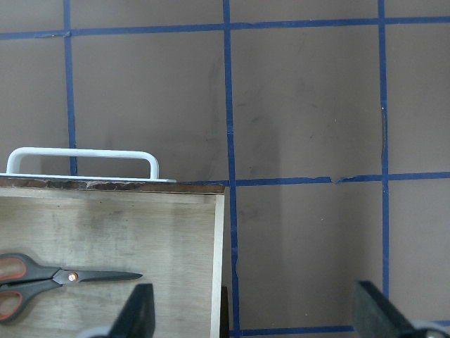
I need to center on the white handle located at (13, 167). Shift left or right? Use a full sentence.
The side of the gripper that the white handle located at (13, 167) is on is the left.
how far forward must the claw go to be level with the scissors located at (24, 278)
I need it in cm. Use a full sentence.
In the pointing direction, the distance still to close between the jaws and the scissors located at (24, 278) is 20.2 centimetres.
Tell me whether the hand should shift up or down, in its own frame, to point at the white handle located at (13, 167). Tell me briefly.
Move the gripper up.
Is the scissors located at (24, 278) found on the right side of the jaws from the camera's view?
No.
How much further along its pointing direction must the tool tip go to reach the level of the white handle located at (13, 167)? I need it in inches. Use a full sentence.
The gripper's remaining advance to be level with the white handle located at (13, 167) is 8.1 inches.
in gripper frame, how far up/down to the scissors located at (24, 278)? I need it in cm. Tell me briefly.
The gripper should go 8.5 centimetres down.
